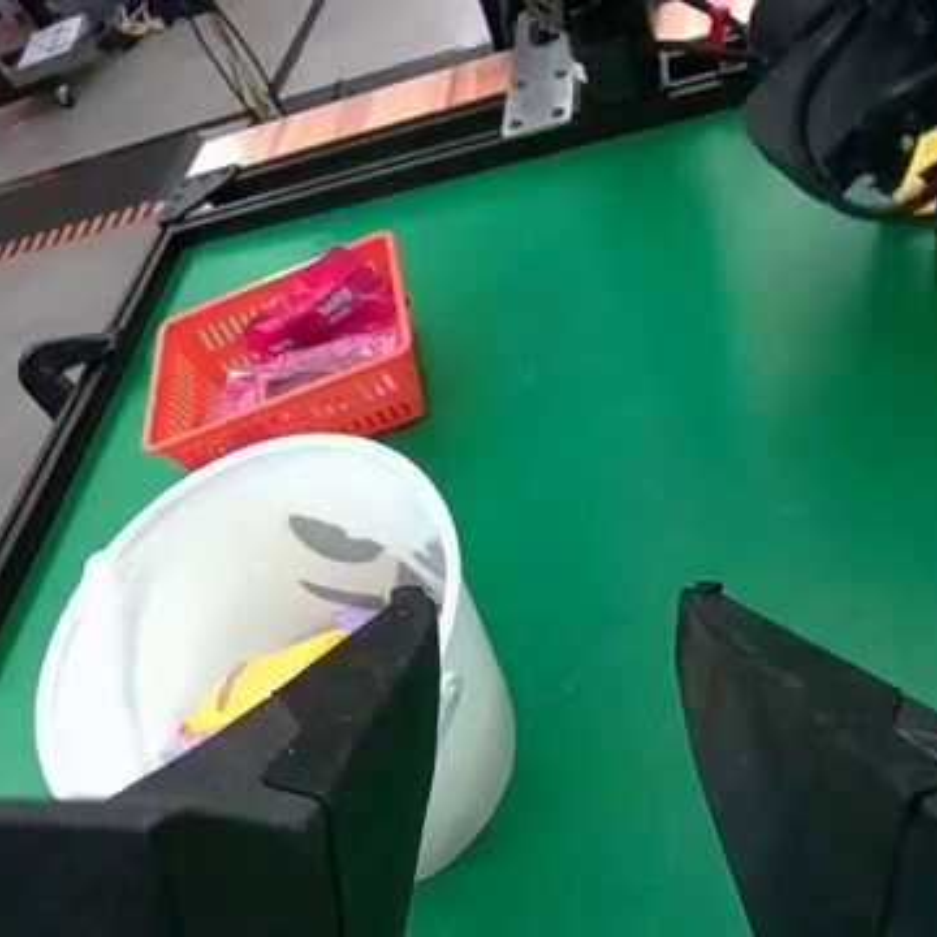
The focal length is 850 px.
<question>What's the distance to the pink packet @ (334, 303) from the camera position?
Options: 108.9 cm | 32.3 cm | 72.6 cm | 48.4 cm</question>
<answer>48.4 cm</answer>
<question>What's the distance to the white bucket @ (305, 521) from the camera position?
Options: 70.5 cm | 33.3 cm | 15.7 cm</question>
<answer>33.3 cm</answer>
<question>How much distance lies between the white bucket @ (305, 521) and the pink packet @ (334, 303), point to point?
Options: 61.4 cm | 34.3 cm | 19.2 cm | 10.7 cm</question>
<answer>19.2 cm</answer>
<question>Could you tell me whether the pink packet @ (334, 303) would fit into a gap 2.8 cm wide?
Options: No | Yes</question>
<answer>No</answer>
